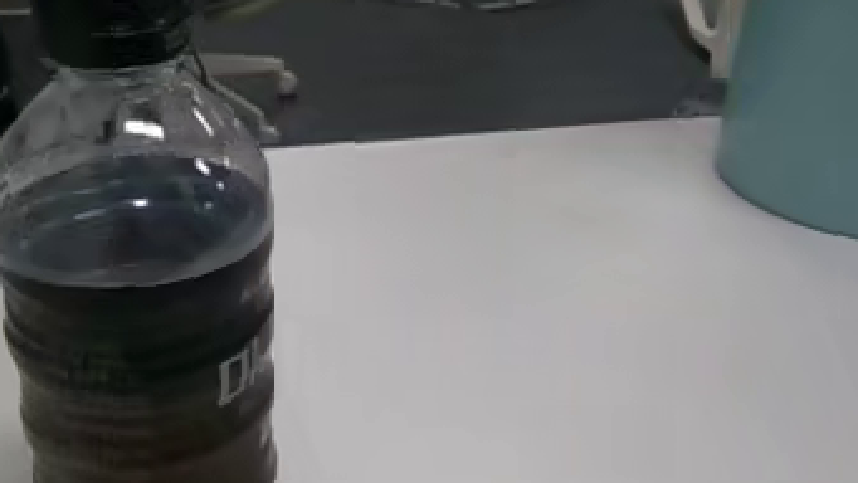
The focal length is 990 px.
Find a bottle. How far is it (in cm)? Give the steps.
Position in the image: (132, 245)
Endpoints: (2, 288), (269, 282)
Span in pixels = √((269 − 2)² + (288 − 282)²) = 267 px
Real span ≈ 6.2 cm
Depth = focal length × real span / span in pixels = 990 × 6.2 / 267 = 23.0 cm
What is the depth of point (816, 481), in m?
0.329
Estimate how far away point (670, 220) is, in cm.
49.4
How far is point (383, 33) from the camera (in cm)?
348.8
